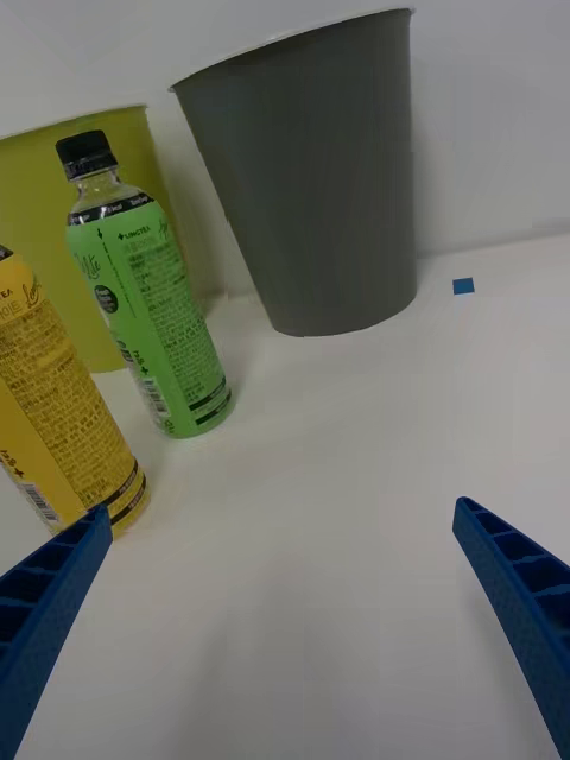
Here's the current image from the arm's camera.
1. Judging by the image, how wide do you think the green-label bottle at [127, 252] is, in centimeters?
6.0 centimeters
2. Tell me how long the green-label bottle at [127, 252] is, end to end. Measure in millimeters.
203 millimeters
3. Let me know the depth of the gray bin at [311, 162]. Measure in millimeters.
350 millimeters
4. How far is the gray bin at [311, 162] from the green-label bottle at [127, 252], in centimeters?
16.1 centimeters
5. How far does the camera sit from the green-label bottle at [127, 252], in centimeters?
28.0 centimeters
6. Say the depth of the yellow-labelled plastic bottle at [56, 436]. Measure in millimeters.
239 millimeters
